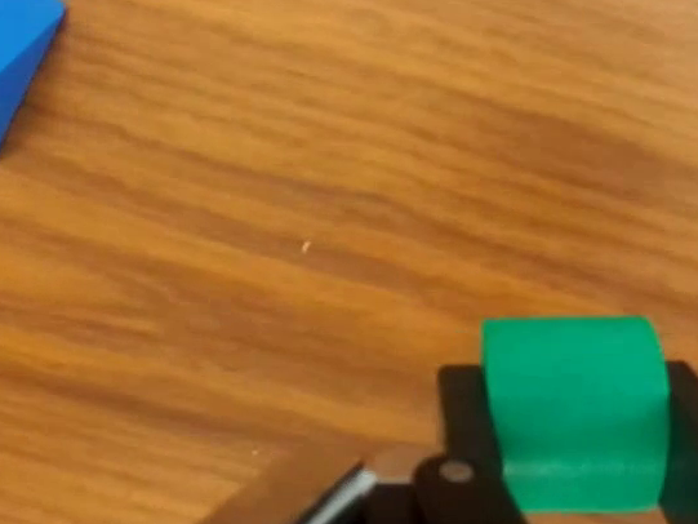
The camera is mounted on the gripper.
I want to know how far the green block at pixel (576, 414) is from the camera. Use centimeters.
Maybe 15.0 centimeters.
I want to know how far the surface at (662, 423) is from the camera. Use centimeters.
Maybe 14.8 centimeters.
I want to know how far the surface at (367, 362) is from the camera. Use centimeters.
Maybe 22.0 centimeters.
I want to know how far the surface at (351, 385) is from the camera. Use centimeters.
Maybe 22.1 centimeters.
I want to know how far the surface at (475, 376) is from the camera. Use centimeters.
Maybe 15.8 centimeters.
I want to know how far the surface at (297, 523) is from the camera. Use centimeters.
Maybe 11.1 centimeters.
